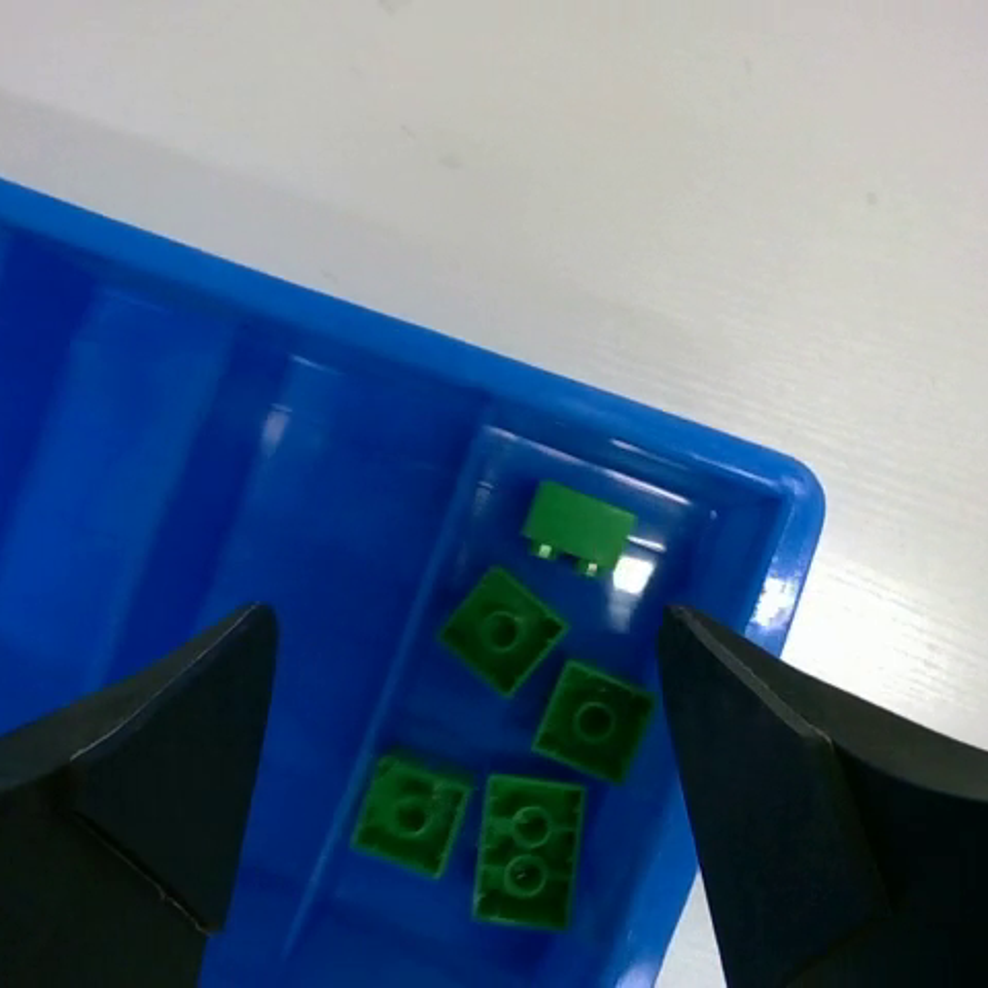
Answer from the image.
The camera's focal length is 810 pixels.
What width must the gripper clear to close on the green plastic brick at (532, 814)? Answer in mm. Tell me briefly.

It's about 31mm across.

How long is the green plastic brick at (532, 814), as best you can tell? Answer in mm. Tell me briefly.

Roughly 46mm at its longest.

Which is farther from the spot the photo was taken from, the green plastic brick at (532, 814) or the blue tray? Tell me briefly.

The blue tray is farther.

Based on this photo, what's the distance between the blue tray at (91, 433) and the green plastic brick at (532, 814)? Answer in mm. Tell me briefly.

Around 211mm.

